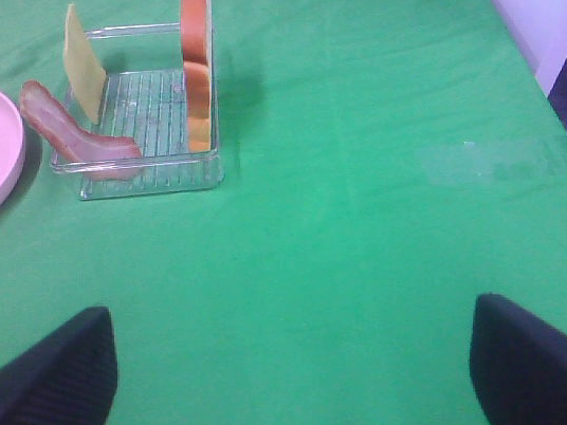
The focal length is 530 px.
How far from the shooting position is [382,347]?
1.198 feet

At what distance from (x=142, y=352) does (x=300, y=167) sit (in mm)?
205

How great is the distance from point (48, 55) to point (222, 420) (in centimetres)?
44.2

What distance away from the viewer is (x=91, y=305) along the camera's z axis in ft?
1.278

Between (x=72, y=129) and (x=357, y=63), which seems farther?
(x=357, y=63)

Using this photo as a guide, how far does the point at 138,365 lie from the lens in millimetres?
361

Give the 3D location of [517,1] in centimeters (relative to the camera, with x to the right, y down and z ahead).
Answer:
(29.6, -26.6, 66.6)

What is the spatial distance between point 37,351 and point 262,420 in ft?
0.870

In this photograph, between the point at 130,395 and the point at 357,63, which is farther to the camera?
the point at 357,63

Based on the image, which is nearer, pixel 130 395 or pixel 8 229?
pixel 130 395

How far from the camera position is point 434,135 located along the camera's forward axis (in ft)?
1.616

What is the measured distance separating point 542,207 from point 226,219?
260 millimetres

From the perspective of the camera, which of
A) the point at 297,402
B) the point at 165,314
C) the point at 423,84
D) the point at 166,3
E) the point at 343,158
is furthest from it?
the point at 166,3

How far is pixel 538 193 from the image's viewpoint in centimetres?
44.7

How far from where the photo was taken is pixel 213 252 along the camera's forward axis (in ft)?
1.366

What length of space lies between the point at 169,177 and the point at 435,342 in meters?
0.254

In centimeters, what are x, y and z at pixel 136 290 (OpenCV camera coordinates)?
(-10.9, 5.8, 39.6)

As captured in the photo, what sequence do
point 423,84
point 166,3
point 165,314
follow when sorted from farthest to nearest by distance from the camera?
point 166,3
point 423,84
point 165,314

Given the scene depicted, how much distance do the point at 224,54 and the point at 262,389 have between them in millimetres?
370

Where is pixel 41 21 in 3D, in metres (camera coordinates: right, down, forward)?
(-0.281, -0.222, 0.618)

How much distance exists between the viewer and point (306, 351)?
364 millimetres

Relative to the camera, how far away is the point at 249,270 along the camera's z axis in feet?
1.330

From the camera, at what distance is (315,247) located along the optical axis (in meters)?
0.417
